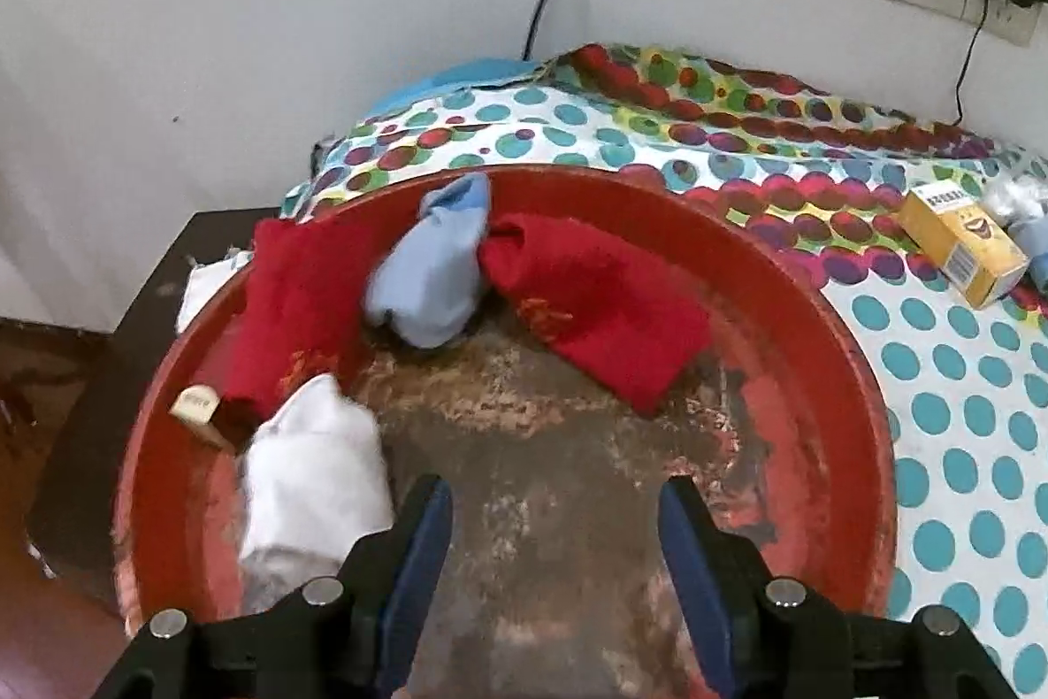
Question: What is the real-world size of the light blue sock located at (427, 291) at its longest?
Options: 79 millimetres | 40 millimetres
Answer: 79 millimetres

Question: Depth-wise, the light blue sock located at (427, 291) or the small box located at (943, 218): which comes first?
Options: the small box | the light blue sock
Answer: the light blue sock

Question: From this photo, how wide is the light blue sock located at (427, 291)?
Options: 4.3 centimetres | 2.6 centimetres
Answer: 4.3 centimetres

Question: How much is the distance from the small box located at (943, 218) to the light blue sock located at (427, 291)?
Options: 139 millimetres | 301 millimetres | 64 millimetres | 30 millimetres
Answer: 301 millimetres

